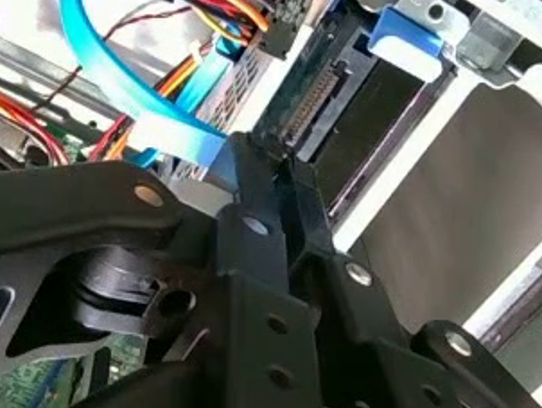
Comparing point column 367, row 313 with point column 413, row 252, the nearer to the camera is point column 367, row 313.
The depth gap between point column 243, row 169 and the farther point column 334, row 150 is thirty-eight millimetres.
The distance between the lens and point column 201, row 70 is two hundred forty-four millimetres.
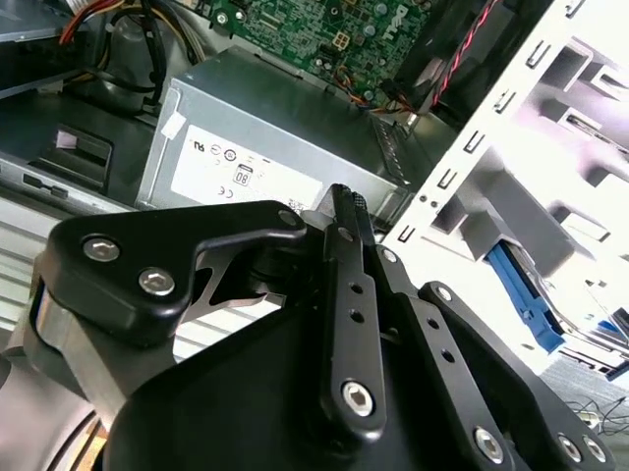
Comparing point column 105, row 405 with point column 86, row 145, the nearer to the camera is point column 105, row 405.
The depth gap between point column 412, row 207 and the farther point column 508, row 275 is one hundred thirty-four millimetres.
The distance between the lens and point column 389, row 22 is two hundred ninety-six millimetres.
